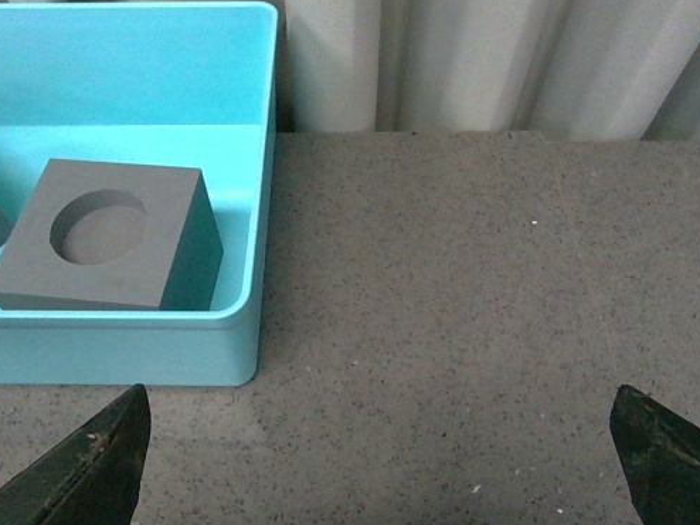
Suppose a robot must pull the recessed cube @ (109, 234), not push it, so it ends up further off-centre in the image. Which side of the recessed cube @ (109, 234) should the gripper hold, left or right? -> left
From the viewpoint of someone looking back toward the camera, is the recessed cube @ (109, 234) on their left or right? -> right
